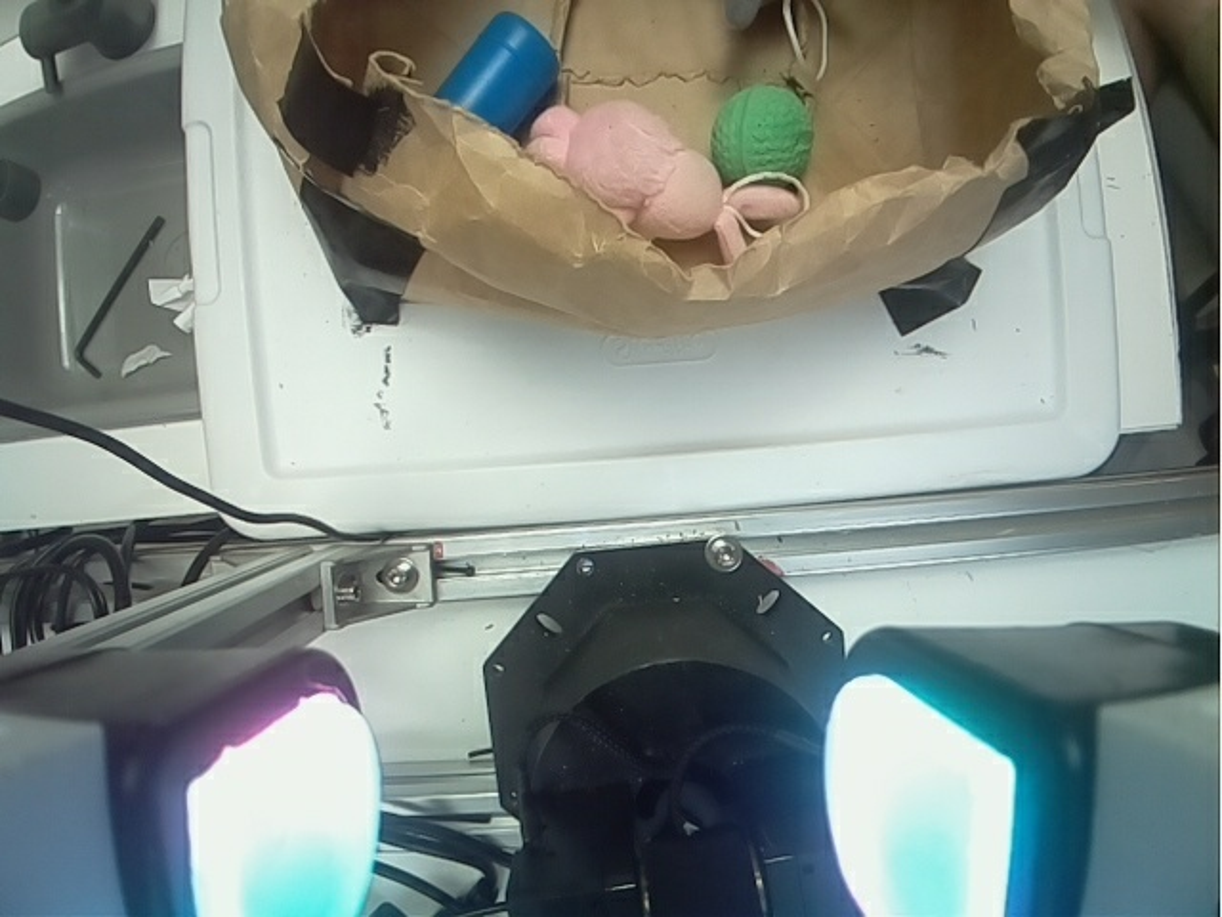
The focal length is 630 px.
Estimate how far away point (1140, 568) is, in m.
0.292
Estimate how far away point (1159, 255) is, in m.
0.281
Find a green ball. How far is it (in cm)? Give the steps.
Location: (760, 128)
Opposite edges: (714, 137), (813, 129)
Span in the image = √((813 − 714)² + (137 − 129)²) = 99 px
Physical span ≈ 4.0 cm
Depth = focal length × physical span / span in the image = 630 × 4.0 / 99 = 25.5 cm
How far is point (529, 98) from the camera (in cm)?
26.3
